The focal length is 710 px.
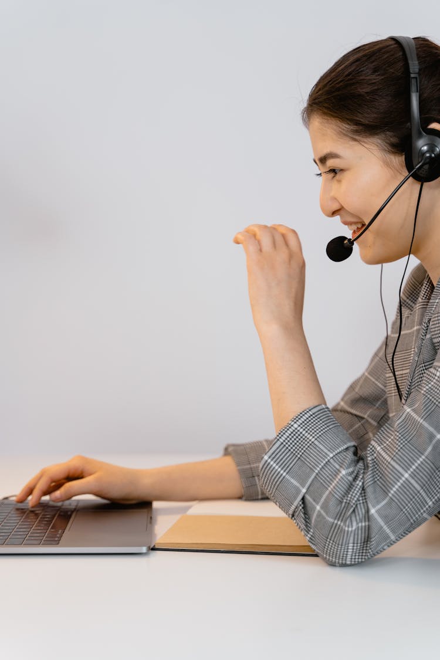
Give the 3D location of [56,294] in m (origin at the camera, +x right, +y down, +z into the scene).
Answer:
(-0.41, -0.09, 1.79)

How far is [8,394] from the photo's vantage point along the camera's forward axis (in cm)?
182

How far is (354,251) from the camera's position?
177 cm

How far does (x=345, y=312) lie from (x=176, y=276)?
17.1 inches

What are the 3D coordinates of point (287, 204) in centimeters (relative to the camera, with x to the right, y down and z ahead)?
(17, -31, 178)

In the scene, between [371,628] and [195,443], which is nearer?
[371,628]

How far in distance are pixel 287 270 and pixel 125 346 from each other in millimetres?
902

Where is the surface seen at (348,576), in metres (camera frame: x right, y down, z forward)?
(0.14, 0.27, 0.79)

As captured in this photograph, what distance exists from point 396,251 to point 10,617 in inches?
27.2

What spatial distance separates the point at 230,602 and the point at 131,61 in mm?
1421

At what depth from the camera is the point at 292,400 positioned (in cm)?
87

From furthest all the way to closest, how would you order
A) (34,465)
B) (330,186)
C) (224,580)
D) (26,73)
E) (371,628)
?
(26,73) > (34,465) > (330,186) > (224,580) > (371,628)

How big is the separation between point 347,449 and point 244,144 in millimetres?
1117

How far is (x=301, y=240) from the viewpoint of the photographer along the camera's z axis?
1.78m

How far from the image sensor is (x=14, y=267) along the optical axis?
5.81 feet

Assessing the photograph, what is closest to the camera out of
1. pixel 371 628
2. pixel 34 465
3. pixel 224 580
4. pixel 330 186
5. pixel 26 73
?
pixel 371 628

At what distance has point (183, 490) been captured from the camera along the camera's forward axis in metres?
1.15

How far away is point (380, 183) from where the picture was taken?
3.15ft

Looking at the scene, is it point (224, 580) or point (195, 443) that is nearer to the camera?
point (224, 580)

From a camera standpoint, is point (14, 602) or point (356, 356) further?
point (356, 356)

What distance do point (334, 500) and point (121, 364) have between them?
1.08m

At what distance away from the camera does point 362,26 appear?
1751 mm

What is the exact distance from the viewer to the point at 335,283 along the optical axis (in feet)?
5.83
